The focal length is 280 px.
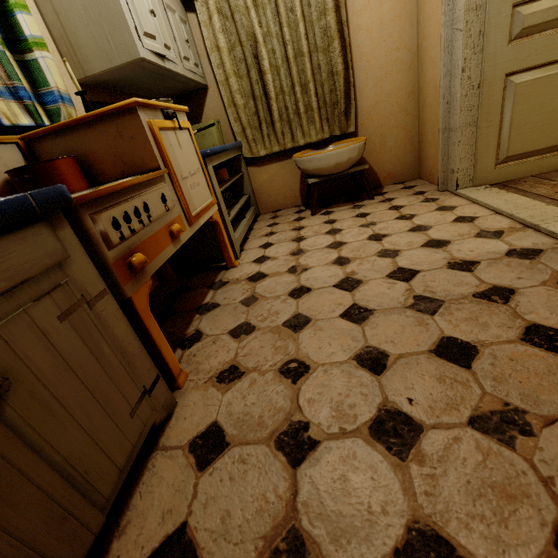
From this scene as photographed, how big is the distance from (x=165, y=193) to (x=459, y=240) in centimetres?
162

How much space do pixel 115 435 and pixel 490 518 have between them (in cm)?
90

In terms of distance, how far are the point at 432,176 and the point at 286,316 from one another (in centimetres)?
231

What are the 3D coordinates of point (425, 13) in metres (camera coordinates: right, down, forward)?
(1.20, -2.18, 2.29)

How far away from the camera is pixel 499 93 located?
196cm

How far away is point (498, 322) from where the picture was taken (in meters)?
1.03

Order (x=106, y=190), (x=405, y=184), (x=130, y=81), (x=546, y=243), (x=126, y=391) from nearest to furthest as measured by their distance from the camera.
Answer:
(x=126, y=391) < (x=106, y=190) < (x=546, y=243) < (x=130, y=81) < (x=405, y=184)

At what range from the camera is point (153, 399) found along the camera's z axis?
36.7 inches

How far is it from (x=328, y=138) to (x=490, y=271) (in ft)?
7.21

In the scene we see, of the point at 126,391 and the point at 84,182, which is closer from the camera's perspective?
the point at 126,391

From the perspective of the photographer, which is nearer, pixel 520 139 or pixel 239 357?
pixel 239 357

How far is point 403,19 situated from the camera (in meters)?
2.44

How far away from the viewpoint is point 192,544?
663 mm

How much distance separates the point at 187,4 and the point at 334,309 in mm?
3050

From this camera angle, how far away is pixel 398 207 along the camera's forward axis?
238 cm

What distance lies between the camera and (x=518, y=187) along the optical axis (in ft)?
6.97

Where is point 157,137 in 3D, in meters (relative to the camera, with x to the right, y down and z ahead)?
(-0.55, -0.65, 1.27)

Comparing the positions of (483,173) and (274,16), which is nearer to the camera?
(483,173)

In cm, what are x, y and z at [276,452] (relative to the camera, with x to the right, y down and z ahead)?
(-1, 50, 80)

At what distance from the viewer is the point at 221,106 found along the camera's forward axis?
112 inches

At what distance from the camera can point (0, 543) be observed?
1.56 feet

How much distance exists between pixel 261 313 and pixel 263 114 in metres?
2.28

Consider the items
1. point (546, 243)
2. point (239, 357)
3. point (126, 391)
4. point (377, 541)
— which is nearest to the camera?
point (377, 541)
